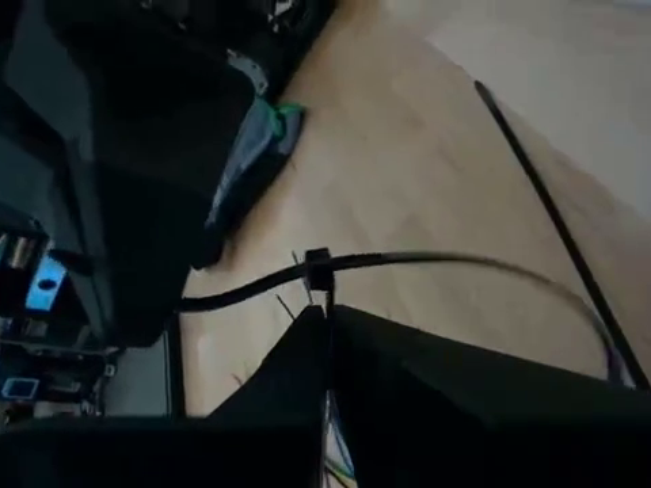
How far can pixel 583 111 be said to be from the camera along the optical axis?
0.784 ft

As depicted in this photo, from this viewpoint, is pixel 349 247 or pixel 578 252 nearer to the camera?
pixel 578 252

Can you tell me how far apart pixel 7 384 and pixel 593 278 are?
13.608 ft

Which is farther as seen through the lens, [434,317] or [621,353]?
[434,317]

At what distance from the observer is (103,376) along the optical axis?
11.853 ft

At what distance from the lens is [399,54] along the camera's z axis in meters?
0.377

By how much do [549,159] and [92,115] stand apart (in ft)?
0.765

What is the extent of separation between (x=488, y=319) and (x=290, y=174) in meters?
0.281

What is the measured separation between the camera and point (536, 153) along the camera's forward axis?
25.4cm

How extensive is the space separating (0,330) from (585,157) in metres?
3.923

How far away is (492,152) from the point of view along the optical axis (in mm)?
277

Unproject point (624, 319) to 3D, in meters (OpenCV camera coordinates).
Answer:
(0.129, 0.033, 0.199)

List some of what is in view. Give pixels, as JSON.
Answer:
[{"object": "thin black ziptie", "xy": [368, 260]}]

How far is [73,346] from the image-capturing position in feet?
11.151

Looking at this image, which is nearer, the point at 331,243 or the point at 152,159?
the point at 152,159

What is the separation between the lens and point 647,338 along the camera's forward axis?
0.190 meters

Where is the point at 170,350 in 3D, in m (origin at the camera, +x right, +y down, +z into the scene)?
(-0.210, 0.143, 0.575)

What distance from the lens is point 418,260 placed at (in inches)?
11.84
